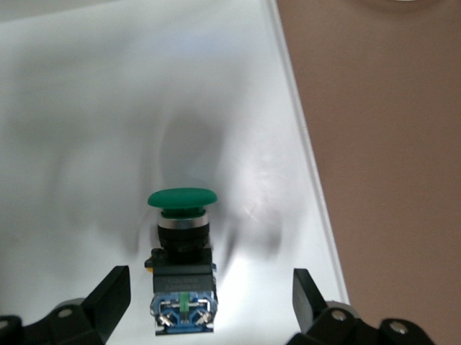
Query: the green push button located at (181, 259) less than 0.05 metres from the end effector fingertips
True or false?
Result: True.
